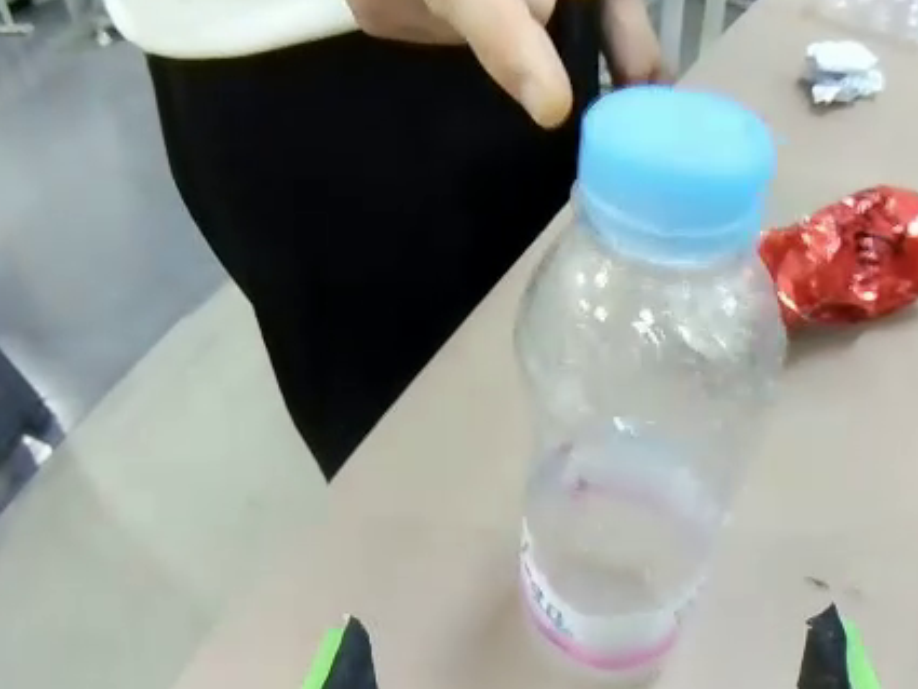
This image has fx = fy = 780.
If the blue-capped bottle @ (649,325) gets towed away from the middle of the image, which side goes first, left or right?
right
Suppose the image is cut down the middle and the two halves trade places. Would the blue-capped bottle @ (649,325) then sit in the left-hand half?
yes
